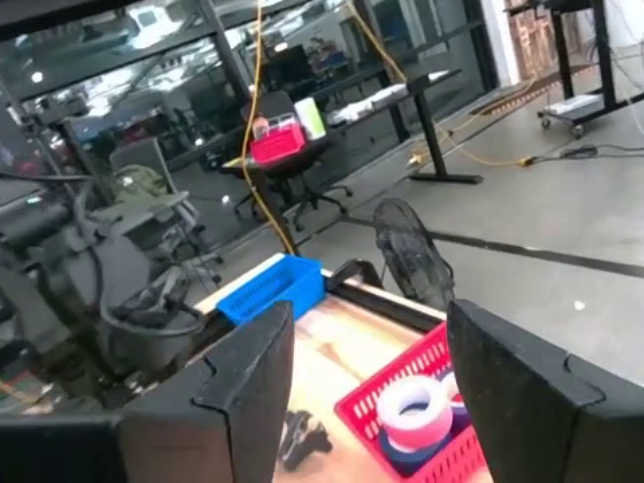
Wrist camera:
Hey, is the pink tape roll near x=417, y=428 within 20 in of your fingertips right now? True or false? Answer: true
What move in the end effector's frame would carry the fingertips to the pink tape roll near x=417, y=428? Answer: right: 2.2 in, then down: 7.9 in, then forward: 6.8 in
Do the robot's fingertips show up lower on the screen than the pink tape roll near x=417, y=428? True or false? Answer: false
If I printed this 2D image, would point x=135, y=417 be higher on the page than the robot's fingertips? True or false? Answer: false
